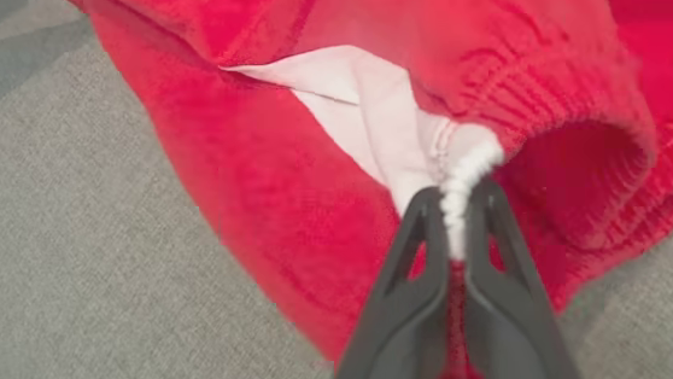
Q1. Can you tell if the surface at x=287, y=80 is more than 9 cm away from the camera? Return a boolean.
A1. true

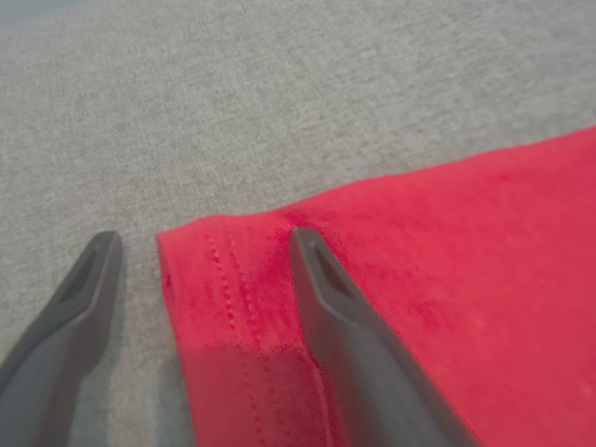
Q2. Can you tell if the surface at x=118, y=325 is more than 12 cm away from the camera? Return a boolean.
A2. false

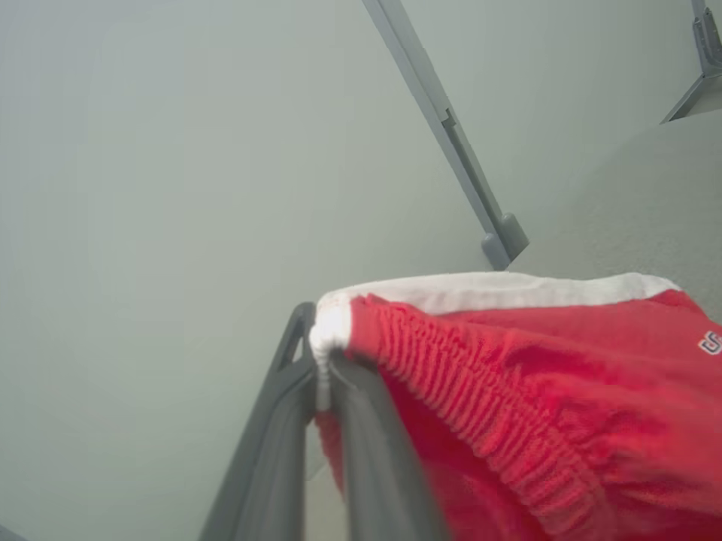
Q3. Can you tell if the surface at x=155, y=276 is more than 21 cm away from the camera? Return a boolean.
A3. true

